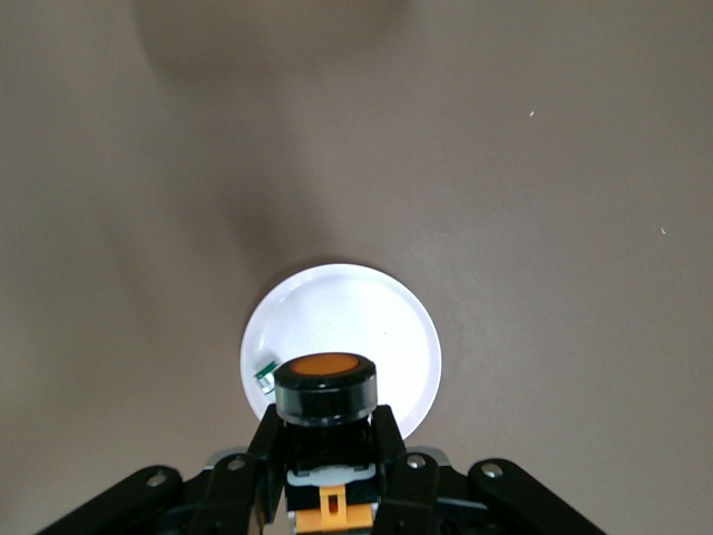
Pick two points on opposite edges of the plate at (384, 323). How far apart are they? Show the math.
Real size ≈ 18.2 cm
Edge pixels: (244, 333), (441, 359)
Apparent size = sqrt((441 - 244)^2 + (359 - 333)^2) = 199 px
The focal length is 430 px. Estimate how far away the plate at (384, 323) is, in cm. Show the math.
Depth = focal length * real size / apparent size = 430 * 18.2 / 199 = 39.3 cm
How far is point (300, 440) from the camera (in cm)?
13.7
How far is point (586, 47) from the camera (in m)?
0.393
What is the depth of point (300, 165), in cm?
40.0
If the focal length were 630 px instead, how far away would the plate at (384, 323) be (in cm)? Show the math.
Depth = focal length * real size / apparent size = 630 * 18.2 / 199 = 57.6 cm
